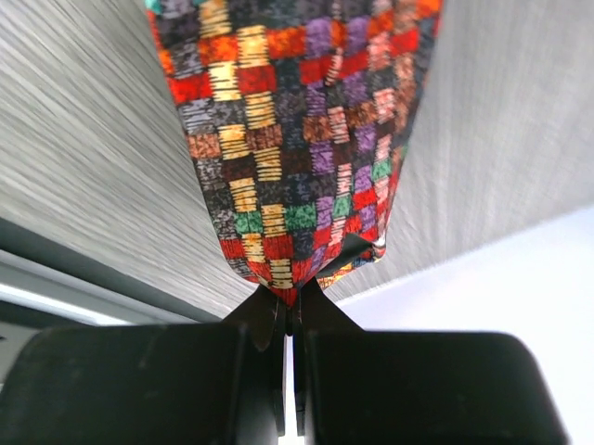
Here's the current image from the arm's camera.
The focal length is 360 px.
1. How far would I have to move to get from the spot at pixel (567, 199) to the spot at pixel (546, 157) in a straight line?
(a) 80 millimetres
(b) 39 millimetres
(a) 80 millimetres
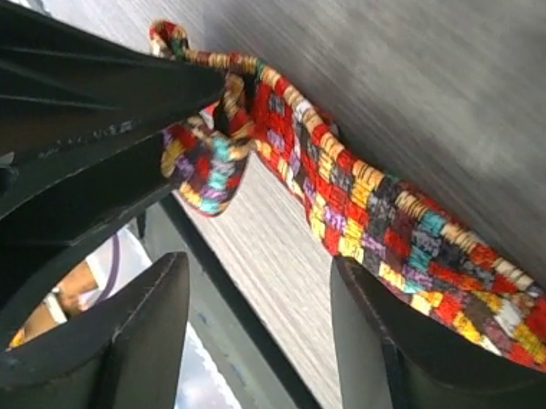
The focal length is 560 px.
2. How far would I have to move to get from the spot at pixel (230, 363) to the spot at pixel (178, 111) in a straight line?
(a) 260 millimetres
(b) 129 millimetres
(a) 260 millimetres
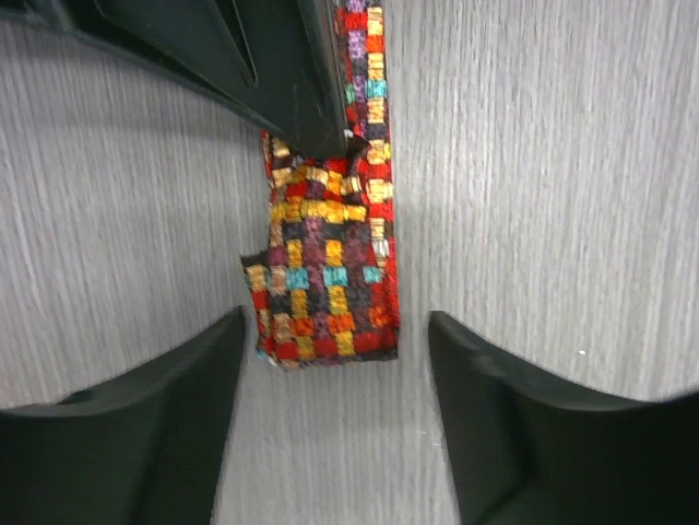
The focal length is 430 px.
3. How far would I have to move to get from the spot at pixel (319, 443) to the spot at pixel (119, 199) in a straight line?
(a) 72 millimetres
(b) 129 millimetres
(b) 129 millimetres
